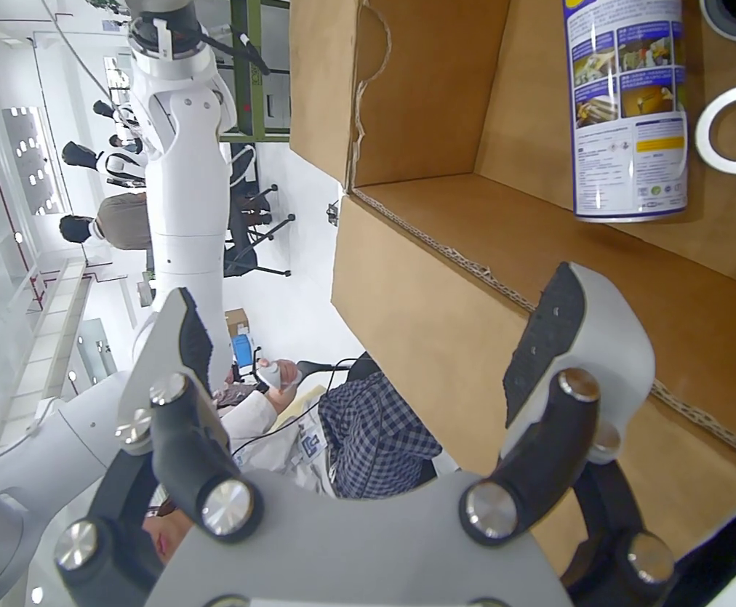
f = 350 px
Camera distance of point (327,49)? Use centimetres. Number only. 26.5
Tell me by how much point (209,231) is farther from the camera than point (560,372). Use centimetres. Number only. 33.2
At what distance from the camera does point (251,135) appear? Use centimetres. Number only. 165.1
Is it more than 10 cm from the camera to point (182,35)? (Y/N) Y
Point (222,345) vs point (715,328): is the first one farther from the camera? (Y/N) Y
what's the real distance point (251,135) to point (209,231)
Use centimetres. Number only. 150.3
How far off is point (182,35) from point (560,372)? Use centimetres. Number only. 39.1
